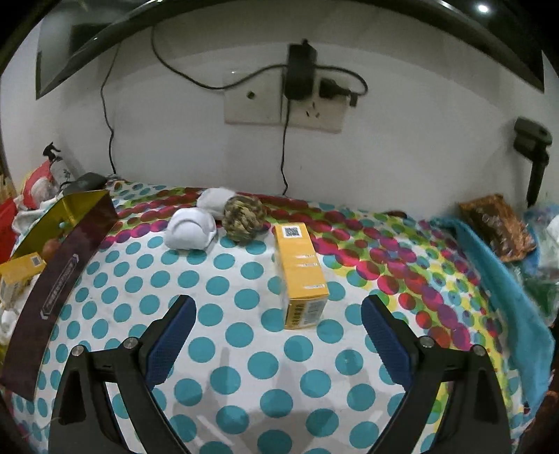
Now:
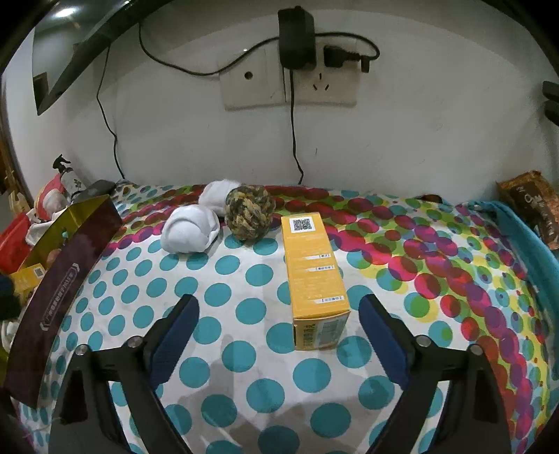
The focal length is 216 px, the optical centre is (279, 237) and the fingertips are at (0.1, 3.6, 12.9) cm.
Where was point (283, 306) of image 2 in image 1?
[273, 295]
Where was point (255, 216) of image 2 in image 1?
[250, 222]
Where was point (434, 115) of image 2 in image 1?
[407, 144]
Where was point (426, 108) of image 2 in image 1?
[401, 139]
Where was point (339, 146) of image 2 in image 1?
[321, 166]
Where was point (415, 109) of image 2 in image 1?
[391, 139]
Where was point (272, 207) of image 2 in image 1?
[264, 215]
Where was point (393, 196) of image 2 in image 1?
[363, 210]
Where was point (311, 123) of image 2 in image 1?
[300, 144]
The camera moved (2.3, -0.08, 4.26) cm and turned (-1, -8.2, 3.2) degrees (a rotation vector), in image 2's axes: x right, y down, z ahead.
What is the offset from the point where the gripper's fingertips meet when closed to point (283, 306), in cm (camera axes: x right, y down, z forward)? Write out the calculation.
In image 1: (273, 295)
Lens distortion: small
Corrected for the turn = (273, 295) rotated by (1, 8.2, -3.2) degrees = (307, 291)
Shift in x = 307 - 283 = 24 px
Pixels from centre = 307 - 279 = 28 px
Depth = (focal length × move right - pixels from centre × move ahead) / shift = (216 × 2.3 - 28 × 4.26) / 24 = (496.8 - 119.28) / 24 = 377.52 / 24 = 15.7 cm
Right of the camera ≈ 0.3 cm
Down from the camera ≈ 5.2 cm
Offset = (right, down, depth) - fingertips = (0.3, 5.2, 15.7) - (0.1, 3.6, 12.9) = (0.2, 1.6, 2.8) cm
Between the fingers? no
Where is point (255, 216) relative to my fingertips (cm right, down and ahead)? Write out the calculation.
In image 1: (250, 222)
Lens distortion: small
Corrected for the turn = (250, 222) rotated by (1, 8.2, -3.2) degrees = (280, 219)
Shift in x = 280 - 255 = 25 px
Pixels from centre = 280 - 279 = 1 px
Depth = (focal length × move right - pixels from centre × move ahead) / shift = (216 × 2.3 - 1 × 4.26) / 25 = (496.8 - 4.26) / 25 = 492.54 / 25 = 19.7 cm
Right of the camera = (x - centre x) × depth / focal length = (255 - 279) × 19.7 / 216 = -2.2 cm
Down from the camera = (y - centre y) × depth / focal length = (216 - 237) × 19.7 / 216 = -1.9 cm
Offset = (right, down, depth) - fingertips = (-2.2, -1.9, 19.7) - (0.1, 3.6, 12.9) = (-2.3, -5.5, 6.8) cm
Between the fingers? no
